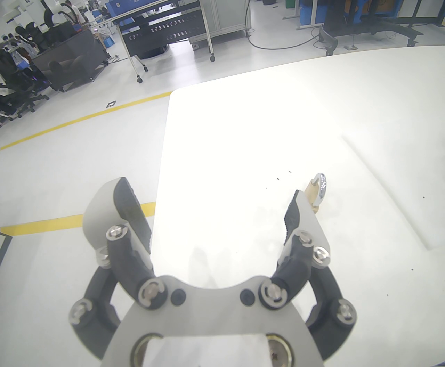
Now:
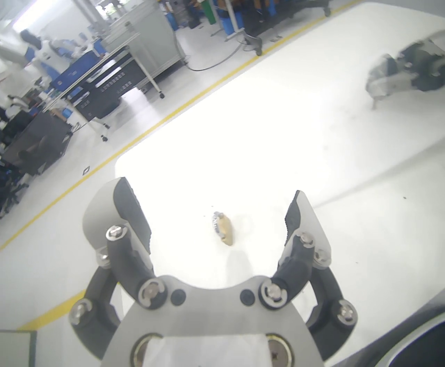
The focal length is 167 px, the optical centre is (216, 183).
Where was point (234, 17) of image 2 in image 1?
[315, 10]
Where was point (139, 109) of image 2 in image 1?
[183, 64]
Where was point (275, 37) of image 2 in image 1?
[351, 45]
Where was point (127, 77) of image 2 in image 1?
[183, 26]
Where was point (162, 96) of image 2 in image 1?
[212, 59]
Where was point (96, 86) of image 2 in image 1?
[148, 23]
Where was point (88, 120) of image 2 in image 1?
[130, 55]
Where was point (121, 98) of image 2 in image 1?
[168, 46]
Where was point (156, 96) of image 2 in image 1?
[205, 57]
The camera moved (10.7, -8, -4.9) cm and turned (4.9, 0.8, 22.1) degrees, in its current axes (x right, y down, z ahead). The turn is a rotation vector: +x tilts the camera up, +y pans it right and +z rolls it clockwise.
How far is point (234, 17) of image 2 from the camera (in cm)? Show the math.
In image 1: (315, 10)
Lens distortion: too large to triangulate
Depth ≈ 231.4 cm
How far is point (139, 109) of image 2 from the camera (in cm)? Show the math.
In image 1: (183, 64)
Lens distortion: small
With the camera's turn undone = (183, 64) rotated by (-4.9, -0.8, -22.1) degrees = (145, 104)
Shift in x = 145 − 139 = 6 px, too small to triangulate
Depth ≈ 249.3 cm
